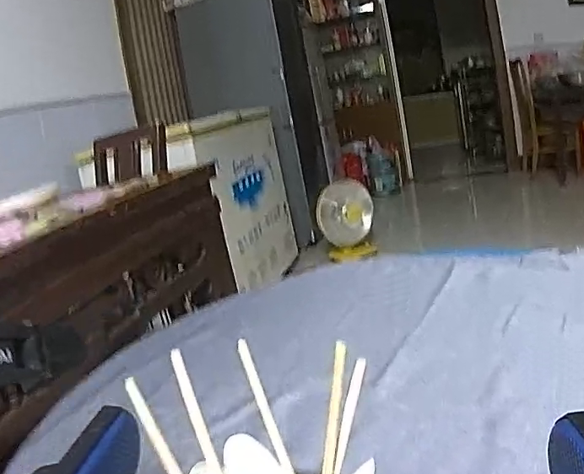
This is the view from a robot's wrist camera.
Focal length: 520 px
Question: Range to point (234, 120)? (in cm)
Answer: Its depth is about 223.7 centimetres.

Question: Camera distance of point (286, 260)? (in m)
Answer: 2.771 metres or so.

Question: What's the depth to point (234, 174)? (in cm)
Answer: Point (234, 174) sits about 216.5 centimetres away.

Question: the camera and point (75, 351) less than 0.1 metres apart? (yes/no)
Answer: No.

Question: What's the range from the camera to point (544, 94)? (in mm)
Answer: The camera is 3718 millimetres from point (544, 94).

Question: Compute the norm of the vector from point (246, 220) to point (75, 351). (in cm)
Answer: Close to 204.6 centimetres.

